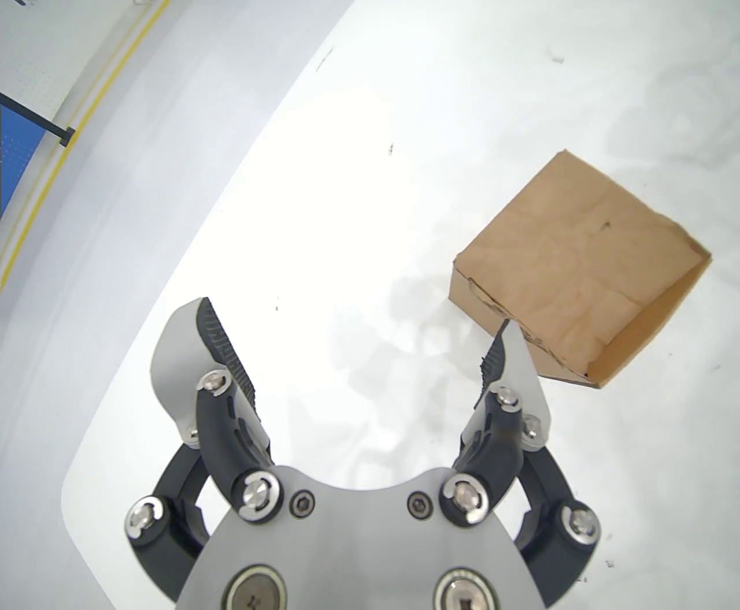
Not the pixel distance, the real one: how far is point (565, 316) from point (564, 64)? Measured point to point, point (565, 316) and point (564, 64) are 24.2 centimeters apart.
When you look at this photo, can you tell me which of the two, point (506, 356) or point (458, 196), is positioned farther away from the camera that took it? Between point (506, 356) and point (458, 196), the more distant from the lens is point (458, 196).
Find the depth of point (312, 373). The camera sees point (312, 373) at a depth of 23.4 centimeters.
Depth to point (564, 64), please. Along the camera's viewing axis, point (564, 64) is 21.3 centimeters out.
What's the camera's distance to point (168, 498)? Point (168, 498) has a depth from the camera of 7.0 centimeters.
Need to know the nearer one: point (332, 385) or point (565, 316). Between point (332, 385) and point (565, 316), the one more in the foreground is point (565, 316).
